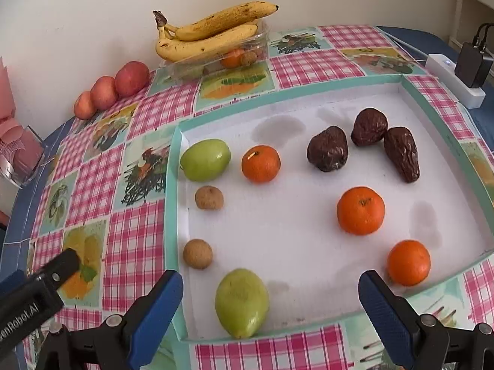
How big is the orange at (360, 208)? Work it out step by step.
Physical size ≈ 3.6 cm
Endpoints: (360, 186), (360, 235)
Size in the image = 235 − 186 = 49 px
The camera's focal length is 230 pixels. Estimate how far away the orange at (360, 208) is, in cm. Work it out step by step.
Depth = focal length × physical size ÷ size in the image = 230 × 3.6 ÷ 49 = 16.9 cm
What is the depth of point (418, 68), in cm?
25.9
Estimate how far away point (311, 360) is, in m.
0.145
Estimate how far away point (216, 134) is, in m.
0.260
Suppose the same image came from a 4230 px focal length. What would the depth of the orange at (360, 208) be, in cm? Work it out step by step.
Depth = focal length × physical size ÷ size in the image = 4230 × 3.6 ÷ 49 = 310.8 cm
